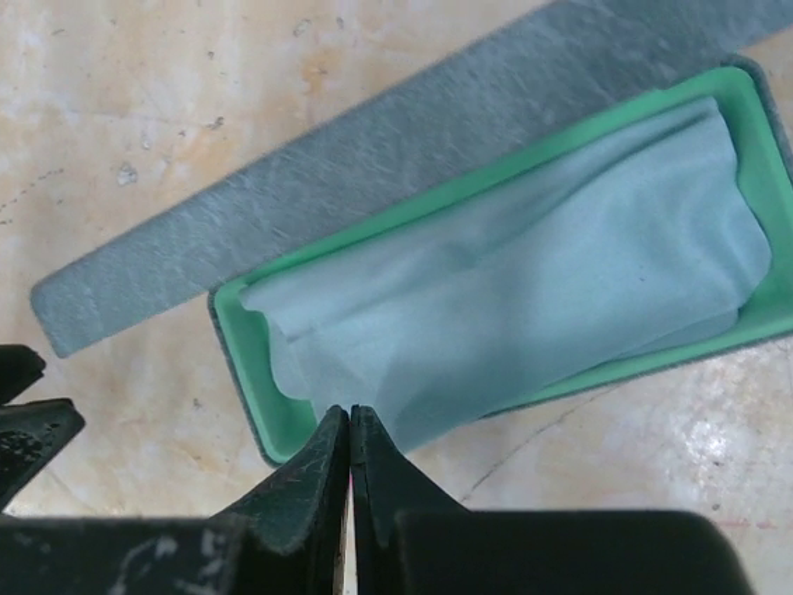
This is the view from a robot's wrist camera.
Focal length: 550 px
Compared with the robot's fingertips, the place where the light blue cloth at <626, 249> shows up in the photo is higher.
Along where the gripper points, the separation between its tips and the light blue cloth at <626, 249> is 0.035m.
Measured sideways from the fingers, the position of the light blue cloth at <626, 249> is 0.075m right.
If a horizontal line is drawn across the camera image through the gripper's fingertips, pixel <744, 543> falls below it.
